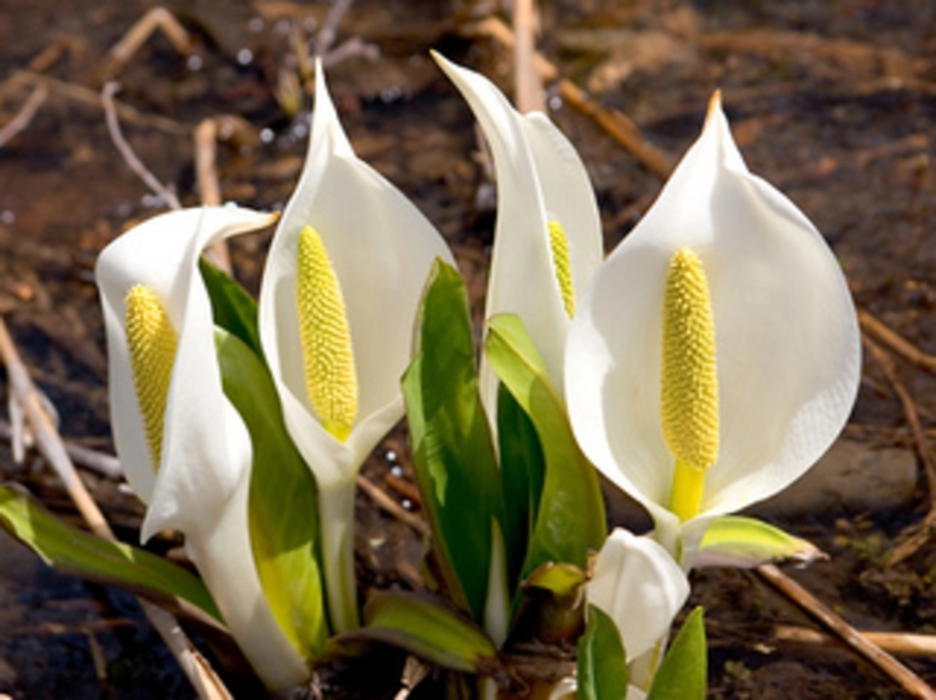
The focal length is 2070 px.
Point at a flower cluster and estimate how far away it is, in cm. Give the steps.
Pixel: (502, 433)
Edges: (114, 428), (856, 371)
Apparent size = sqrt((856 - 114)^2 + (428 - 371)^2) = 744 px
Real size: about 19.5 cm
Depth = focal length * real size / apparent size = 2070 * 19.5 / 744 = 54.3 cm
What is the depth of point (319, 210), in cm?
55.2
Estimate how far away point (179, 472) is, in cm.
51.5
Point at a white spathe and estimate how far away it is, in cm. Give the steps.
Pixel: (374, 318)
Edges: (319, 65), (336, 630)
Apparent size = sqrt((336 - 319)^2 + (630 - 65)^2) = 565 px
Real size: about 15.4 cm
Depth = focal length * real size / apparent size = 2070 * 15.4 / 565 = 56.4 cm
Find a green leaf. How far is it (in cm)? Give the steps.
Pixel: (451, 440)
Edges: (434, 263), (474, 617)
Apparent size = sqrt((474 - 434)^2 + (617 - 263)^2) = 356 px
Real size: about 9.6 cm
Depth = focal length * real size / apparent size = 2070 * 9.6 / 356 = 55.8 cm
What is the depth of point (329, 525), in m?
0.58
